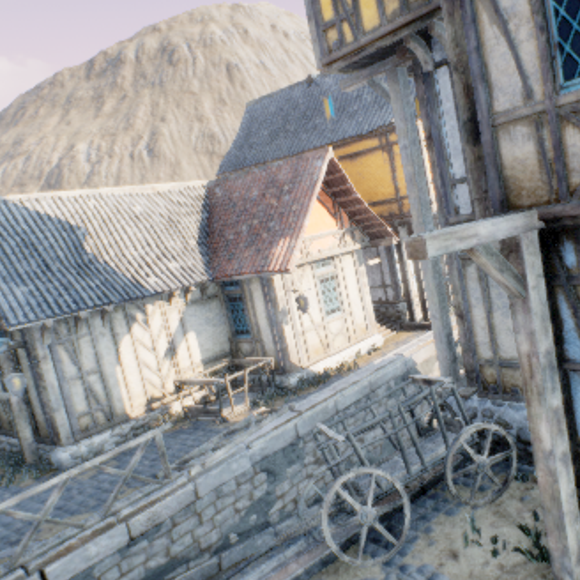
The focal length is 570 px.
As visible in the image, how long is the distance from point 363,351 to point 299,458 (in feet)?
18.0

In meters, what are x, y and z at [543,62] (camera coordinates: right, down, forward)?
(2.24, -2.01, 4.66)

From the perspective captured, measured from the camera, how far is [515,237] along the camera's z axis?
4.99 meters

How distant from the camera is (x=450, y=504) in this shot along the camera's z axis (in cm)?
802

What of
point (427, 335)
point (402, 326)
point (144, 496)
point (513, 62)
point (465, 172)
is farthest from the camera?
point (402, 326)

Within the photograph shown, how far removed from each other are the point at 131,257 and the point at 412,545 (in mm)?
11499

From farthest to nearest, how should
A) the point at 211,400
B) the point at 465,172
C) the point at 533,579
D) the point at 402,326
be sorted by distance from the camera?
the point at 402,326 → the point at 211,400 → the point at 465,172 → the point at 533,579

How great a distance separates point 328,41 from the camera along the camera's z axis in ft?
31.1

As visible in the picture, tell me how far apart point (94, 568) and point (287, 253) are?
796 cm

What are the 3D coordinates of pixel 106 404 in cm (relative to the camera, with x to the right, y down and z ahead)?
(-432, 279, 1494)

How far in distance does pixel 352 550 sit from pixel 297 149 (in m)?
15.7

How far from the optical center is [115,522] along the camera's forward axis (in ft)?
33.8

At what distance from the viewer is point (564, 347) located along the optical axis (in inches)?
212

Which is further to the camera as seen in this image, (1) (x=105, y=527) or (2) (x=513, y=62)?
(1) (x=105, y=527)

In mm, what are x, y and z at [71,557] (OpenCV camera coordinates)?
(-3311, 4204, 9691)

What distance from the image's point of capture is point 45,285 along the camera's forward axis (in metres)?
14.3

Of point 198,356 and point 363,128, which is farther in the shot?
point 363,128

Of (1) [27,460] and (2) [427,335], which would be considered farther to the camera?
(2) [427,335]

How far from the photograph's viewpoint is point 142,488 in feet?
37.4

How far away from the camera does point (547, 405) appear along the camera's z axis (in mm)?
5117

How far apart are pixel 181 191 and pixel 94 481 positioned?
9.61 meters

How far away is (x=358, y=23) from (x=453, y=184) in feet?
9.61

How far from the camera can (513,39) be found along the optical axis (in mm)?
4898
